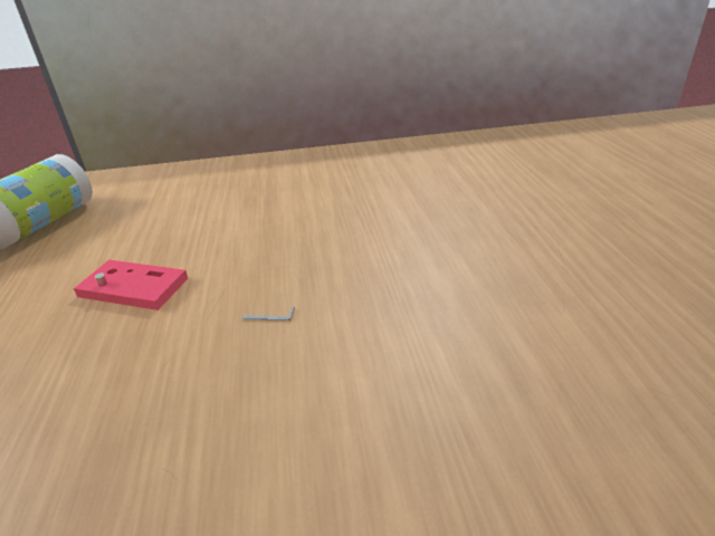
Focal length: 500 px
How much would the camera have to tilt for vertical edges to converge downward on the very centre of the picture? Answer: 56 degrees
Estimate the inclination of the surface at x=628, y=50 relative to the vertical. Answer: 0 degrees
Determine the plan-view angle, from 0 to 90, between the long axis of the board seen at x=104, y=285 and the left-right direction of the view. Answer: 16 degrees
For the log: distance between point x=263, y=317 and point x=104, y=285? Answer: 14.9 cm
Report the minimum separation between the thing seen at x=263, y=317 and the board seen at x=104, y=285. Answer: 7.5 cm
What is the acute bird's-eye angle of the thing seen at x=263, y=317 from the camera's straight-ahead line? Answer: 83 degrees
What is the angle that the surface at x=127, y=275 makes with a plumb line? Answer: 88 degrees
